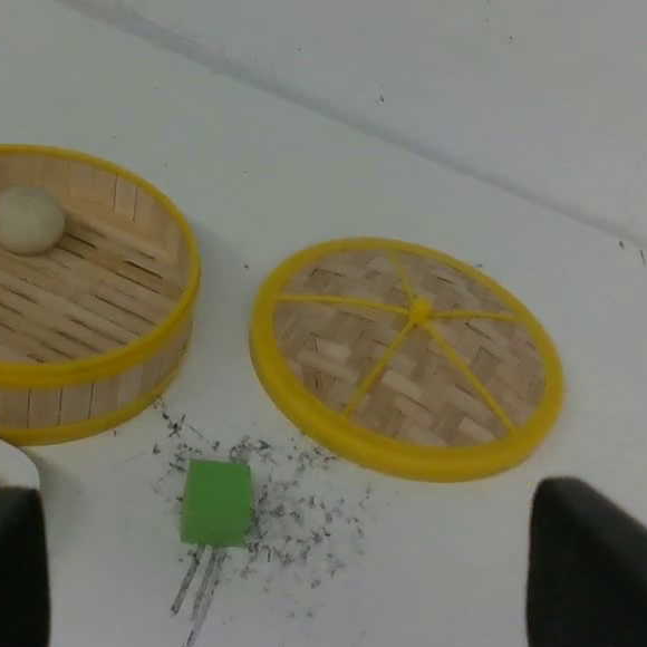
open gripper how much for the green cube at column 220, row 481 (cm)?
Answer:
3.7 cm
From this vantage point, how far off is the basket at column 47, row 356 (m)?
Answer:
0.625 m
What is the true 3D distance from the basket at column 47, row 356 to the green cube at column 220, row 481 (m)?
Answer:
0.140 m
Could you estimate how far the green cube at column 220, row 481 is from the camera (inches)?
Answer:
22.3 in
